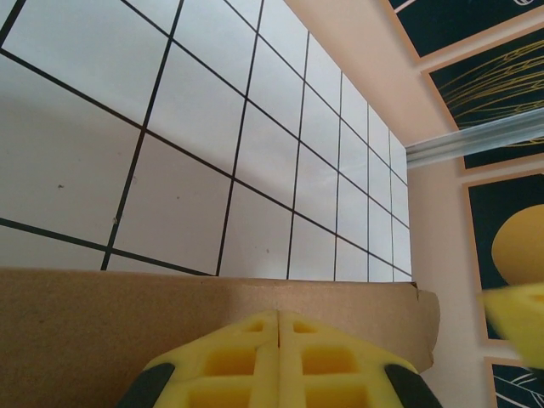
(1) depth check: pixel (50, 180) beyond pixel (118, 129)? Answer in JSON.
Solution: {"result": false}
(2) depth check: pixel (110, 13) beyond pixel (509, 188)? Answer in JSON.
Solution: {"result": false}
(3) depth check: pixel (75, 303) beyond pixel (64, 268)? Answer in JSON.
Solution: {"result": false}
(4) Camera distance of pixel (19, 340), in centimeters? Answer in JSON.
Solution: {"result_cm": 6.6}
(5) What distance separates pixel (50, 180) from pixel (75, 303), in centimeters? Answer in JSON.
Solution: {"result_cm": 17.5}
